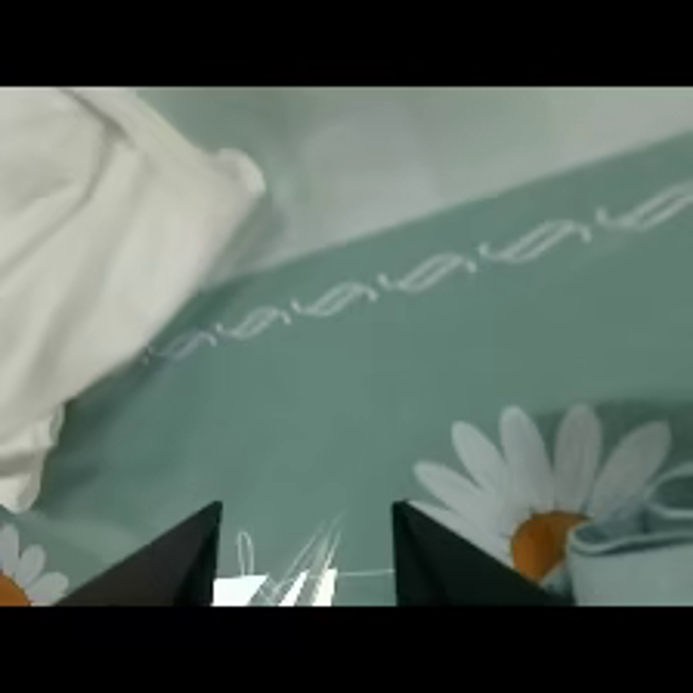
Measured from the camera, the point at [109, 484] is 14in away.
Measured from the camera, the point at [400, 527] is 7in away.
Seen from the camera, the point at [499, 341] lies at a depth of 9in.
